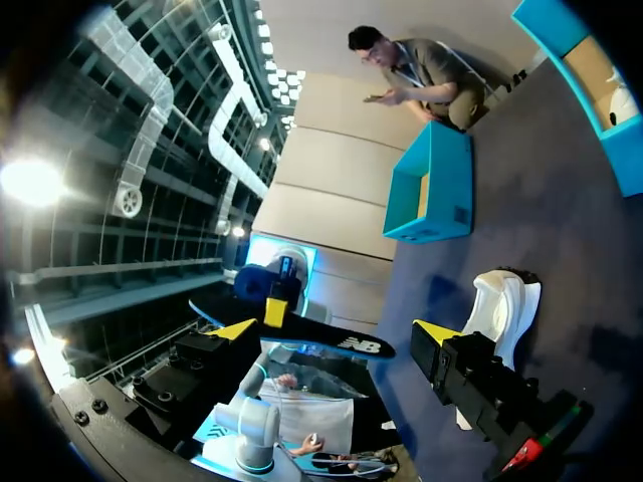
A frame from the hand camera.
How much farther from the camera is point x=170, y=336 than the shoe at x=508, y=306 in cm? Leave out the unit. 407
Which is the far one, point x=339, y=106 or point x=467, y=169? point x=339, y=106
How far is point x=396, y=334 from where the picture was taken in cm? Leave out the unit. 77
